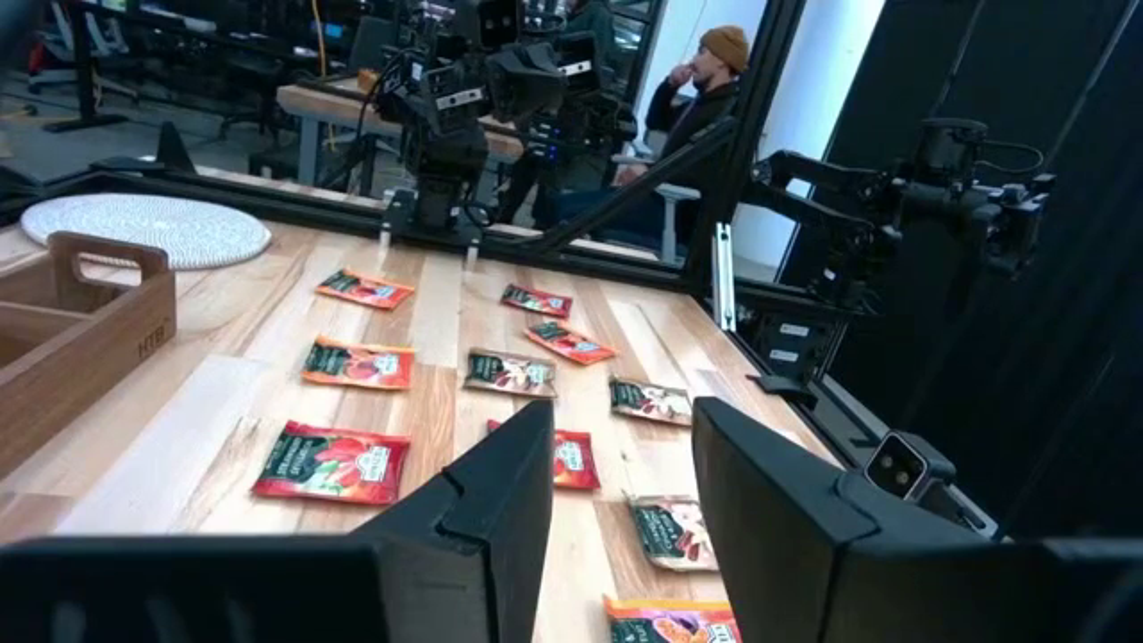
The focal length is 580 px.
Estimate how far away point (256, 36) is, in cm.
355.8
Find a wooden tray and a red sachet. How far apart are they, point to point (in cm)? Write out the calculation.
Wooden tray: at (84, 327), depth ≈ 32.2 cm
Red sachet: at (331, 463), depth ≈ 33.5 cm
Offset across the image ≈ 15.6 cm
Depth offset = 33.5 - 32.2 = 1.3 cm
Straight-line distance = √(offset across the image² + depth offset²) = √(15.6² + 1.3²) = 15.7 cm
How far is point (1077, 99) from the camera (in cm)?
155.1
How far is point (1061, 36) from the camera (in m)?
1.60
